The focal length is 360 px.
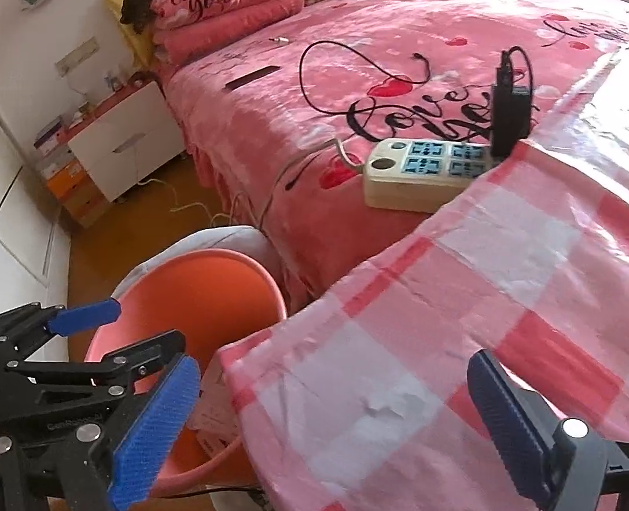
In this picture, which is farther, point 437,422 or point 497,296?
point 497,296

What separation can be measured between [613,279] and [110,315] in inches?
12.19

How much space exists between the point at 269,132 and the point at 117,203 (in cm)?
141.9

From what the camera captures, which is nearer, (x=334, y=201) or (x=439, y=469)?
(x=439, y=469)

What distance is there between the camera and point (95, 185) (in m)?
1.50

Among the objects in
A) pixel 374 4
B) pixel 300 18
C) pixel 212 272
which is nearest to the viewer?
pixel 212 272

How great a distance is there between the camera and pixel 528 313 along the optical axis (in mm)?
132

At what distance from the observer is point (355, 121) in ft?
1.55

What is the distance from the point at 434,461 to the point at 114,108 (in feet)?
5.63

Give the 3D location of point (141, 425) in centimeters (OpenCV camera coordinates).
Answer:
(-4.5, 4.3, 7.6)

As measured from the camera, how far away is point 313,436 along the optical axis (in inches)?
5.17

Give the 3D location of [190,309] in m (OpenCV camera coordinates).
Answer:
(-0.132, 0.057, 0.360)

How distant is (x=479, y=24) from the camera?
26.66 inches

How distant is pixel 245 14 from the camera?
1.24 m

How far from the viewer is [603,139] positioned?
17.6 centimetres

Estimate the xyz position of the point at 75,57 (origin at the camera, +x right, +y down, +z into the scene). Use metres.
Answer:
(-1.306, -1.060, 1.375)

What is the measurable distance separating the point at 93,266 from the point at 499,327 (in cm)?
159.0

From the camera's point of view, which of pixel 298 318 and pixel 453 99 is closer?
pixel 298 318

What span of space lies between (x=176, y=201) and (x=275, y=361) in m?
1.38

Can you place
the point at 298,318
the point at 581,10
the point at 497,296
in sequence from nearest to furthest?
the point at 497,296, the point at 298,318, the point at 581,10

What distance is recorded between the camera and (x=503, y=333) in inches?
5.15

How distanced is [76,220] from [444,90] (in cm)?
177.1

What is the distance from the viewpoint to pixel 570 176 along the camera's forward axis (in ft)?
0.54
